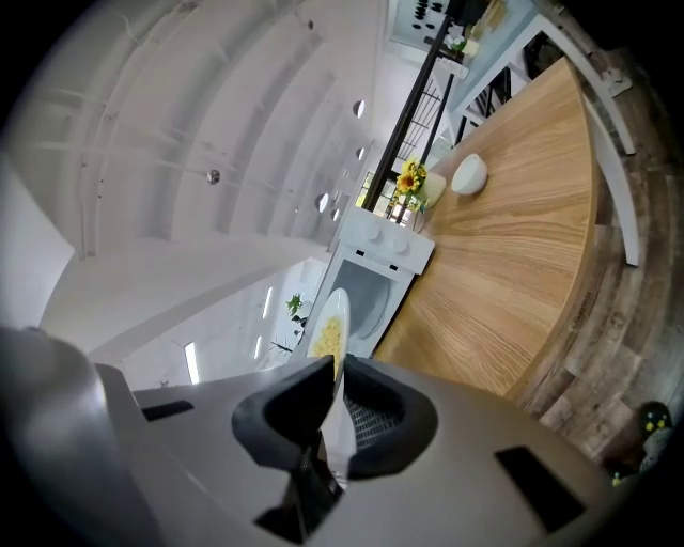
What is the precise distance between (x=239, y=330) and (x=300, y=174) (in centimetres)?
469.1

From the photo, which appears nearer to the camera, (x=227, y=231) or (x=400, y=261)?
(x=400, y=261)

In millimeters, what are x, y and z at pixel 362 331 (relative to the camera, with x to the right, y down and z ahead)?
(80, 197, 560)

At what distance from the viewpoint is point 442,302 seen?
0.291 meters

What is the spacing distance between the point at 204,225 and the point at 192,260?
3.392 ft

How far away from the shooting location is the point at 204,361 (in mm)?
2971

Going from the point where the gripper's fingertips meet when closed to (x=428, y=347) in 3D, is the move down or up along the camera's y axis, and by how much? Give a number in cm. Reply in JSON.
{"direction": "down", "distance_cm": 8.4}

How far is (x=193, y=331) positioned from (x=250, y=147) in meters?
3.827

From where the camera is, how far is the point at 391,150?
75.1cm

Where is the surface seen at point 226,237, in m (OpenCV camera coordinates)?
(-2.283, -0.785, 2.776)

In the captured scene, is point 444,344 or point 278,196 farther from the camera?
point 278,196

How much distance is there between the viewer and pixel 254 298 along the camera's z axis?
165.10 inches

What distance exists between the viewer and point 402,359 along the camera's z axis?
1.129ft

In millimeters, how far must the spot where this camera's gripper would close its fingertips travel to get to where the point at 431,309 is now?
298

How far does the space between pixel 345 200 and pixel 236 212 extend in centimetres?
411.6

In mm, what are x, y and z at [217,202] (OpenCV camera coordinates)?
(-2198, -1334, 2319)

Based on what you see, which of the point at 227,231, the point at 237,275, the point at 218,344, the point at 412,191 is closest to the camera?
the point at 412,191

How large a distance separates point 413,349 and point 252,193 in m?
3.843

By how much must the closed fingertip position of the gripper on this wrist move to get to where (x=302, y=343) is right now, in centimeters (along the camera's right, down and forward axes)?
(-11.0, 15.3, 36.6)

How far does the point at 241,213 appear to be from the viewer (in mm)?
2909

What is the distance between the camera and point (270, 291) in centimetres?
471.7

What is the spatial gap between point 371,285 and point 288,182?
167.92 inches

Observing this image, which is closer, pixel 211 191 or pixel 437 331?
pixel 437 331

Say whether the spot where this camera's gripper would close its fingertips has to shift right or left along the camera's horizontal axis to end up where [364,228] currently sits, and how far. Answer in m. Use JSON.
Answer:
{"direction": "right", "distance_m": 0.067}

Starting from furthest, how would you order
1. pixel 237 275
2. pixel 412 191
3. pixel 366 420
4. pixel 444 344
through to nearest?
pixel 237 275 > pixel 412 191 > pixel 444 344 > pixel 366 420

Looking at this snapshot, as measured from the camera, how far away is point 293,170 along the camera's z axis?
3.673 metres

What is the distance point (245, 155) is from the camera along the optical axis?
7.733 feet
